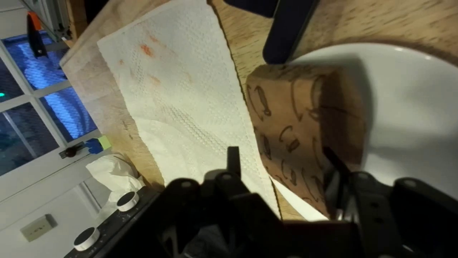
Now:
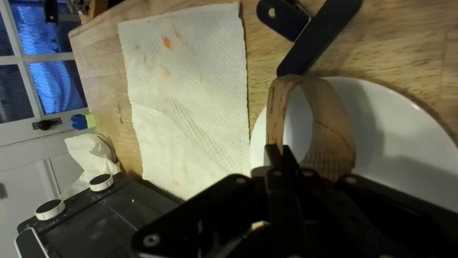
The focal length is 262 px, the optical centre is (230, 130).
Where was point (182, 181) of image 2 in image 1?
hidden
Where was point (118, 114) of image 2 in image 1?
[126, 131]
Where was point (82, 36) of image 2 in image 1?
[71, 62]
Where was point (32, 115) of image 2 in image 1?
[57, 146]
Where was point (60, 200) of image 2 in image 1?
[93, 228]
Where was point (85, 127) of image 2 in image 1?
[100, 149]
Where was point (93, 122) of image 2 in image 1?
[107, 142]
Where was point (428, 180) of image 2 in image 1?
out of view
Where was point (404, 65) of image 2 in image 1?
[412, 11]
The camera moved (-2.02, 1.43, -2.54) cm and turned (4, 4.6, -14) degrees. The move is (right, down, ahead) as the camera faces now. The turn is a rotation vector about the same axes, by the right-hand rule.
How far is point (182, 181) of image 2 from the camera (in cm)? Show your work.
Same point in image 1: hidden, so can't triangulate
Depth by eye: about 41.5 cm
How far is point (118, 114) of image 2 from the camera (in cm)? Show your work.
Same point in image 1: (126, 131)
Lens distortion: small
Without the rotation = (126, 131) rotated by (-4, -4.6, 14) degrees = (102, 121)
Shift in x = 102 - 118 = -16 px
Pixels from centre = 102 - 230 = -128 px
Depth = (focal length * move right - pixels from centre * move ahead) / shift = (262 * (-2.02) - (-128) * (-2.54)) / (-16) = (-529.24 - 325.12) / (-16) = -854.36 / (-16) = 53.4 cm
